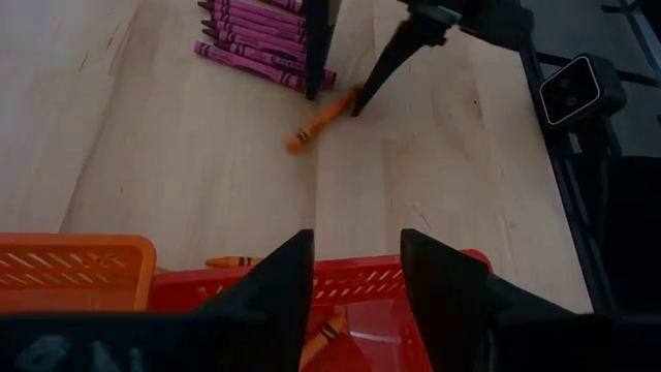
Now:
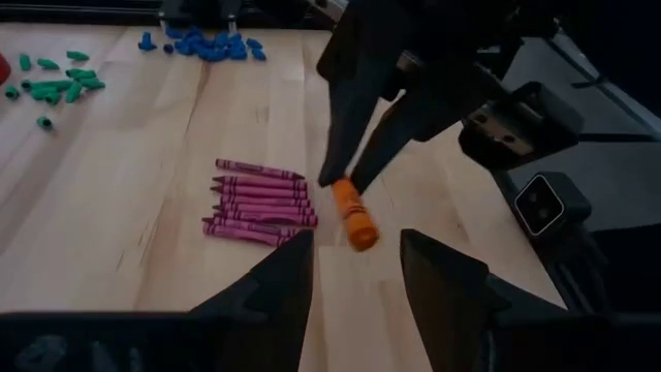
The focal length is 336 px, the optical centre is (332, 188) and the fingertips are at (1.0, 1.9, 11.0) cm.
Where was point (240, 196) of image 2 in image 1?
[235, 17]
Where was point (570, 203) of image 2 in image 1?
[607, 90]
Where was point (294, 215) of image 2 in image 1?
[298, 52]
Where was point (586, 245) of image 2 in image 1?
[605, 139]
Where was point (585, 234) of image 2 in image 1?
[609, 127]
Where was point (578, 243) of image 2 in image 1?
[598, 136]
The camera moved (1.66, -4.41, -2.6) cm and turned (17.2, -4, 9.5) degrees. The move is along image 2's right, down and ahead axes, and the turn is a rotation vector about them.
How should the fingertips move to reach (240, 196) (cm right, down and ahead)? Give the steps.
Same point in image 1: (235, 17)
Lens distortion: small
With the camera's turn undone = (235, 17) rotated by (-17.2, 4, -9.5) degrees = (251, 146)
Shift in y = 146 - 196 = -50 px
Pixels from centre = 146 - 188 = -42 px
Depth = (focal length × move down - pixels from centre × move ahead) / shift = (336 × (-4.41) - (-42) × (-2.6)) / (-50) = (-1481.76 - 109.2) / (-50) = -1590.96 / (-50) = 31.8 cm
Right of the camera = (x - centre x) × depth / focal length = (240 - 332) × 31.8 / 336 = -8.7 cm
Down from the camera = (y - centre y) × depth / focal length = (196 - 188) × 31.8 / 336 = 0.8 cm
From the fingertips = (right, down, depth) - fingertips = (-8.7, 0.8, 31.8) - (1.0, 1.9, 11.0) = (-9.7, -1.1, 20.8) cm
Between the fingers? no
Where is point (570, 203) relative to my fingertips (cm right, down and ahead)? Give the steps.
Same point in image 1: (607, 90)
Lens distortion: small
With the camera's turn undone = (607, 90) rotated by (-17.2, 4, -9.5) degrees = (618, 145)
Shift in y = 145 - 203 = -58 px
Pixels from centre = 145 - 188 = -43 px
Depth = (focal length × move down - pixels from centre × move ahead) / shift = (336 × (-4.41) - (-43) × (-2.6)) / (-58) = (-1481.76 - 111.8) / (-58) = -1593.56 / (-58) = 27.5 cm
Right of the camera ≈ 19.8 cm
Down from the camera ≈ 1.2 cm
From the fingertips = (right, down, depth) - fingertips = (19.8, 1.2, 27.5) - (1.0, 1.9, 11.0) = (18.8, -0.7, 16.5) cm
Between the fingers? no
